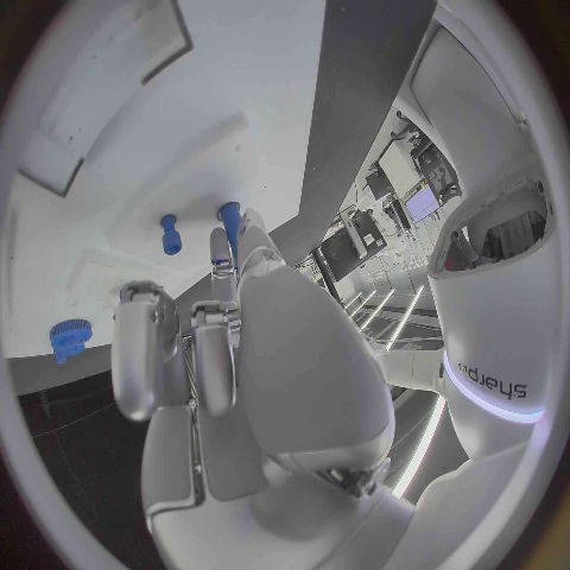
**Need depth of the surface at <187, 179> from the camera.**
It's 81 mm away.

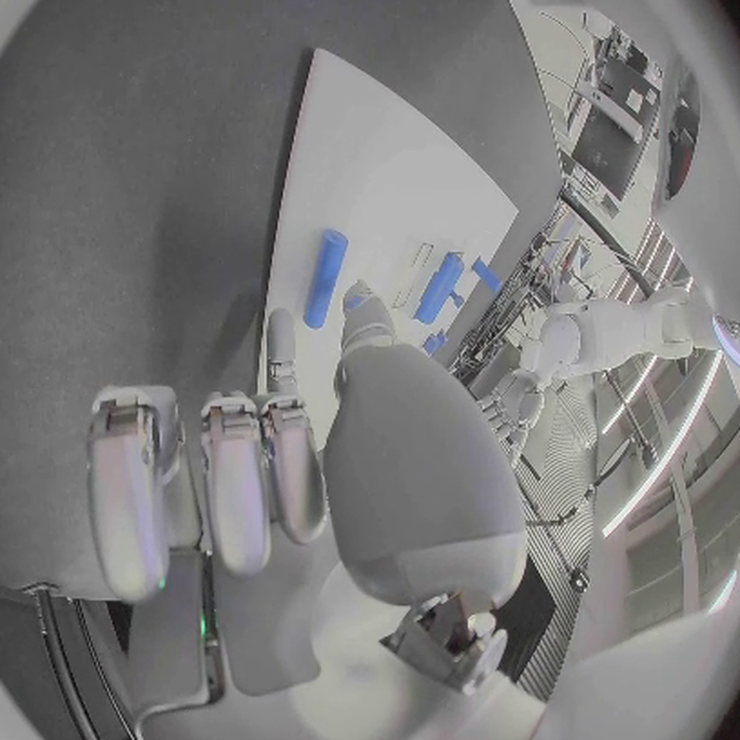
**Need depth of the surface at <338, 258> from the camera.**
It's 124 mm away.

